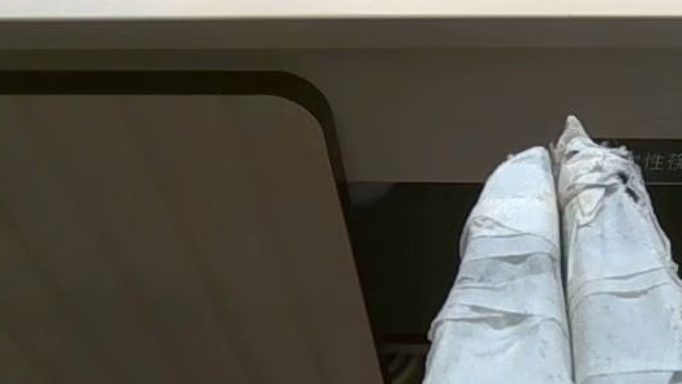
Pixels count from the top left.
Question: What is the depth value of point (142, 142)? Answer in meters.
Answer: Roughly 0.389 m from the viewpoint.

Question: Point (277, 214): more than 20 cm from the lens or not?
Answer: Yep.

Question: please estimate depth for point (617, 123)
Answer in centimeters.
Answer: It's 35.1 cm away.

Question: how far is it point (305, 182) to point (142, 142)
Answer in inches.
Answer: About 2.8 in.

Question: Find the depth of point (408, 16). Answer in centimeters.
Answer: The camera is 31.3 cm from point (408, 16).

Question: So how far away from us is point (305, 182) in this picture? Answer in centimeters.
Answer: Maybe 39.6 cm.

